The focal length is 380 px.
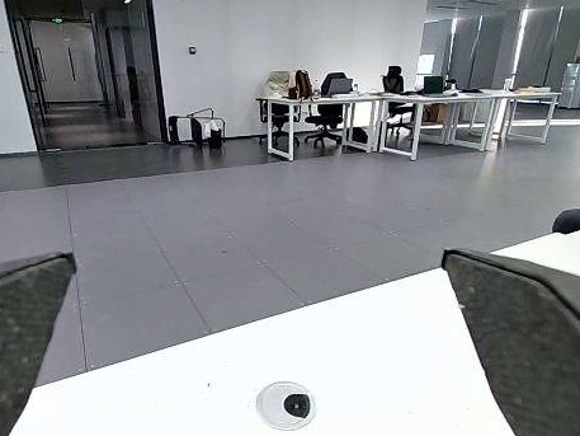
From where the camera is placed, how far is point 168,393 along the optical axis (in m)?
0.39

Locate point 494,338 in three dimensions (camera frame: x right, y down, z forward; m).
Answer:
(0.041, 0.025, 0.077)

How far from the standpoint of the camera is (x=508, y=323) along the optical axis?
0.07m

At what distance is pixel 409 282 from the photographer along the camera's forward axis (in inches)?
24.54

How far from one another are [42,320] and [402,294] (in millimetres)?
565

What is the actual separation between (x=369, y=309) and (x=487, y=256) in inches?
19.00

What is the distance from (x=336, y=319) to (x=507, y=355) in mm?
459

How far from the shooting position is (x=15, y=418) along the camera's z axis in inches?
2.82

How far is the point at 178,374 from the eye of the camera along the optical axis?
1.350ft

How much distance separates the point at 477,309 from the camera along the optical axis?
8.2 centimetres

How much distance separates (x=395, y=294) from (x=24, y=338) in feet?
1.85

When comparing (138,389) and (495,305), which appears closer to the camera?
(495,305)

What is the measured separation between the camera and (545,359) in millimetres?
63

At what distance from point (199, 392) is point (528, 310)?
0.39 meters

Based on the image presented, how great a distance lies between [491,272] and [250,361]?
39.7 cm

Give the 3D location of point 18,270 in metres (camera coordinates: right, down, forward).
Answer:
(-0.054, 0.011, 0.076)

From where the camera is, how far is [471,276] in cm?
8.4

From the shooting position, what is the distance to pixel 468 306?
0.09 m

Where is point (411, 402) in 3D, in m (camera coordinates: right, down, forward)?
(0.126, 0.190, 0.383)
